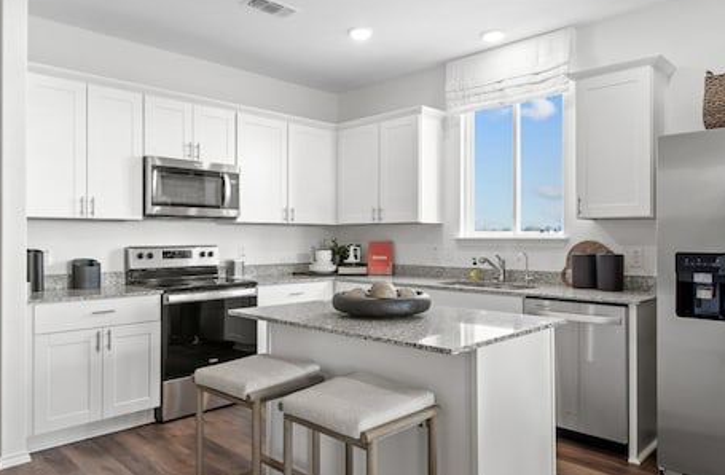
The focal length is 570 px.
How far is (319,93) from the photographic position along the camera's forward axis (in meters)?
5.79

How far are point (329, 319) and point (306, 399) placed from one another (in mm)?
483

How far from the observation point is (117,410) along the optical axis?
359cm

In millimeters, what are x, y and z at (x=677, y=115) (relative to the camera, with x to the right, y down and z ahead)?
(1992, -771, 3584)

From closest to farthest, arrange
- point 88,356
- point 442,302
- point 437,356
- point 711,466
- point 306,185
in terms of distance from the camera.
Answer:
point 437,356, point 711,466, point 88,356, point 442,302, point 306,185

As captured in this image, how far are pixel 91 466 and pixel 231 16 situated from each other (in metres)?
2.92

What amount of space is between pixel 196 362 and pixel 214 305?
0.41m

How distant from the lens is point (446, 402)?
212 centimetres

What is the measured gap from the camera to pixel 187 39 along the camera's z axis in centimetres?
426

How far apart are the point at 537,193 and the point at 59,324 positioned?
134 inches

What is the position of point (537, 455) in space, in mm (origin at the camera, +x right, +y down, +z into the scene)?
(731, 907, 2374)

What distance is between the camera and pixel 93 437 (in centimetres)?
354

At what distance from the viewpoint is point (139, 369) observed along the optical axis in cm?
370

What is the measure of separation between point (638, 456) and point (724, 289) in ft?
3.61

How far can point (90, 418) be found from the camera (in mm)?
3486

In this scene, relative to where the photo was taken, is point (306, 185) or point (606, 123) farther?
point (306, 185)

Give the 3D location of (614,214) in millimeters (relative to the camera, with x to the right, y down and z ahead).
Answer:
(1591, -147, 3588)

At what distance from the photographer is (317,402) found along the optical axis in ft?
6.60

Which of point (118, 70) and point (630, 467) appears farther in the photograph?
point (118, 70)

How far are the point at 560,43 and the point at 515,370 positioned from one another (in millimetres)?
2777

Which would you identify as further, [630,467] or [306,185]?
[306,185]

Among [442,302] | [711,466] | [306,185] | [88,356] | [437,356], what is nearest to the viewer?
[437,356]

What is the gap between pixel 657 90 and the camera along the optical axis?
11.4 ft
